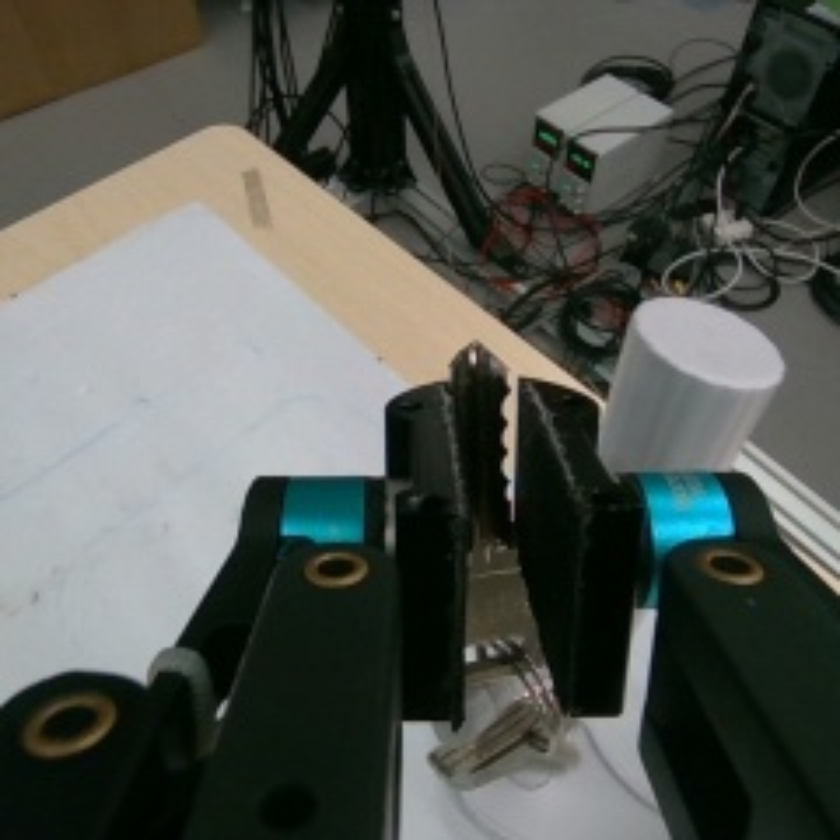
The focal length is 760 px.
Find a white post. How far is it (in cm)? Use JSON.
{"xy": [687, 386], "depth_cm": 9.4}
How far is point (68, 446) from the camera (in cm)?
40.2
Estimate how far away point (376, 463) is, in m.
0.39
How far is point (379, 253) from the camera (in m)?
0.50
